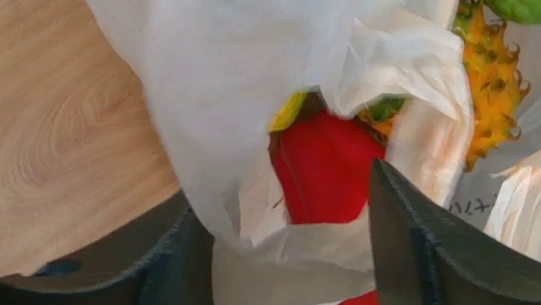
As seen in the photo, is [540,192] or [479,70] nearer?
[540,192]

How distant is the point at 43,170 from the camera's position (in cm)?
29.2

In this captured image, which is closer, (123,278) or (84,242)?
(123,278)

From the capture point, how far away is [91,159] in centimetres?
29.8

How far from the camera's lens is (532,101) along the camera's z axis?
0.902 feet

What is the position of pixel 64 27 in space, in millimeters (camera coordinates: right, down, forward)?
(-115, -71, 290)

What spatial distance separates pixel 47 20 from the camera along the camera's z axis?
0.943 feet

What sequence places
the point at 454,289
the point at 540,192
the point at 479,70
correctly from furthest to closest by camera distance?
the point at 479,70 → the point at 540,192 → the point at 454,289

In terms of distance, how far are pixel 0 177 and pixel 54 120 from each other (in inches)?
1.57

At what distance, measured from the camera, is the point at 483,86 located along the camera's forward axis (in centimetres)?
25.8

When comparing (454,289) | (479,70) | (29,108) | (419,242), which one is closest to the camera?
(454,289)

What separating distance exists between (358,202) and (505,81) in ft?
0.335

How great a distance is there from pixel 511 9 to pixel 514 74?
3.9cm

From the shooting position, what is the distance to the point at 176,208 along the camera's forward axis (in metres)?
0.107

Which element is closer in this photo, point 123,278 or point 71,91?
point 123,278

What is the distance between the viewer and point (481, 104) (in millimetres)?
261

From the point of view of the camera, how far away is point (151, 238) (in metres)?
0.091

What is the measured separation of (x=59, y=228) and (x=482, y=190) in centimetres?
24.4

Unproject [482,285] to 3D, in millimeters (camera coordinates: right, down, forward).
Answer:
(26, 16, 63)

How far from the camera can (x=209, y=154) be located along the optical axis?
11.3 centimetres

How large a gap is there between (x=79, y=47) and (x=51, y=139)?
0.054 m

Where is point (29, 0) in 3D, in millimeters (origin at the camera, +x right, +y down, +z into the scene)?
(-133, -84, 284)

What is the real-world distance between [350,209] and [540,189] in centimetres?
10.3
